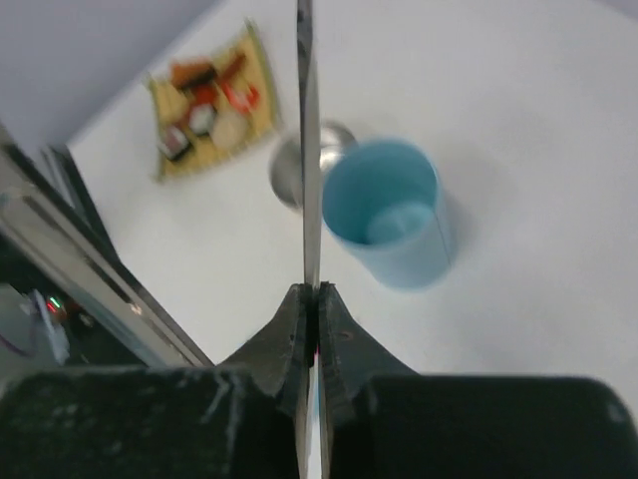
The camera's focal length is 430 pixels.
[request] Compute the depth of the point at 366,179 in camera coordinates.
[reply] approx. 43 cm
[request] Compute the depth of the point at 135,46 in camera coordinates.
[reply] approx. 78 cm
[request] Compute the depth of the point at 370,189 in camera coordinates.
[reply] approx. 45 cm
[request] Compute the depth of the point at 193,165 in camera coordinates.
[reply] approx. 65 cm
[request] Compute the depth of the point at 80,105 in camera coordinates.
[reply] approx. 81 cm
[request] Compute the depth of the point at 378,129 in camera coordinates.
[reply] approx. 56 cm
